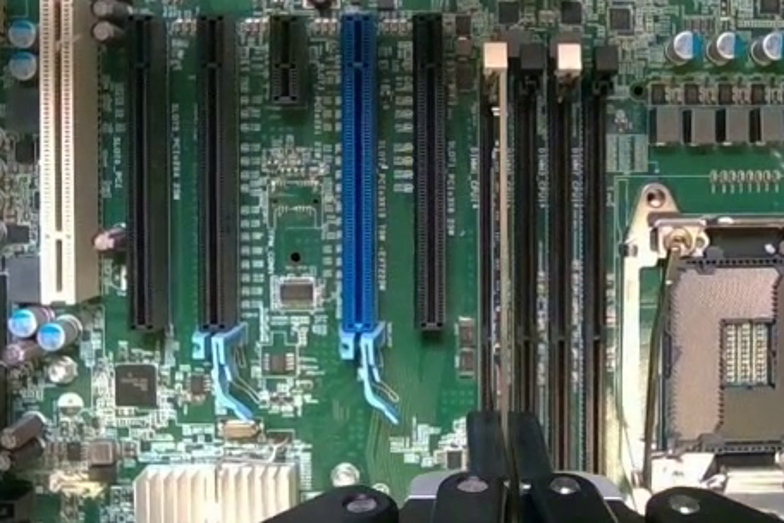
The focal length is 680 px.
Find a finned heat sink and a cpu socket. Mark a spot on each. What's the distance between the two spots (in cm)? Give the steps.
Finned heat sink: at (214, 508), depth: about 19.4 cm
Cpu socket: at (745, 353), depth: about 20.4 cm
Difference in the image plane: about 16.3 cm
Depth difference = 20.4 - 19.4 = 1.0 cm
Distance = sqrt(difference in the image plane^2 + depth difference^2) = sqrt(16.3^2 + 1.0^2) = 16.3 cm
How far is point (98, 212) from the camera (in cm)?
19.6
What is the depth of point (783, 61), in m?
0.204
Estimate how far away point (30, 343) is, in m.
0.191
